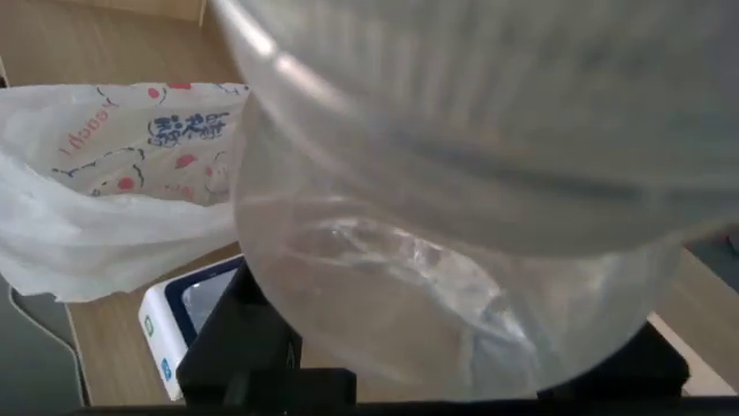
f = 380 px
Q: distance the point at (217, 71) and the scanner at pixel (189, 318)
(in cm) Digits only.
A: 58.5
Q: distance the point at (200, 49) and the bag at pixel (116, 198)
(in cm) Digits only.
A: 58.9
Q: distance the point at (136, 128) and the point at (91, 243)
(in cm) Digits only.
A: 14.7
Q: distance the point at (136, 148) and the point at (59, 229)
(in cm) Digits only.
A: 14.3
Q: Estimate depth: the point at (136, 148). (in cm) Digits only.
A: 44.1
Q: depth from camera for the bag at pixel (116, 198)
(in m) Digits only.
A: 0.324
